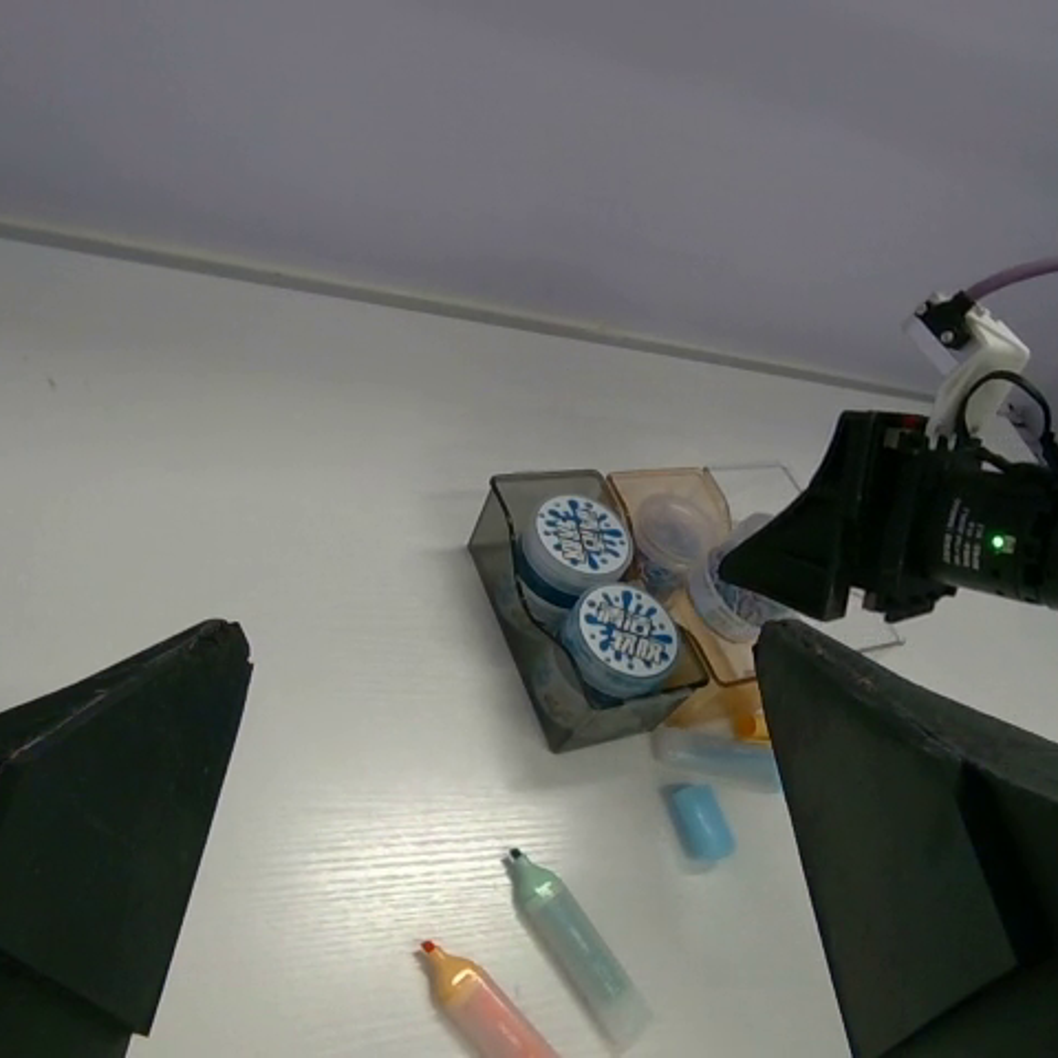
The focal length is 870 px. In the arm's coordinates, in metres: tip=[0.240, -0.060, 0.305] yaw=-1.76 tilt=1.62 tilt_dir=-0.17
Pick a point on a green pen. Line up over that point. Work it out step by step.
Green pen: at (583, 957)
Going straight down, the gripper lands at: (286, 1028)
Gap right in the image ≈ 0.134 m
Gap up in the image ≈ 0.039 m
Image right, in the arm's axes = (cos(yaw), sin(yaw)) = (cos(-1.76), sin(-1.76)) = (-0.188, -0.982)
Image up, in the arm's axes = (-sin(yaw), cos(yaw)) = (0.982, -0.188)
Move = gap right × image right + gap up × image up = 0.134 × (-0.188, -0.982) + 0.039 × (0.982, -0.188) = (0.013, -0.139) m
Goal = tip + move = (0.240, -0.060) + (0.013, -0.139) = (0.253, -0.199) m
Length of the move = √(0.013² + (-0.139)²) = 0.140 m
Lined up before moving (within 0.02 m)? 0.140 ≥ 0.02, so no
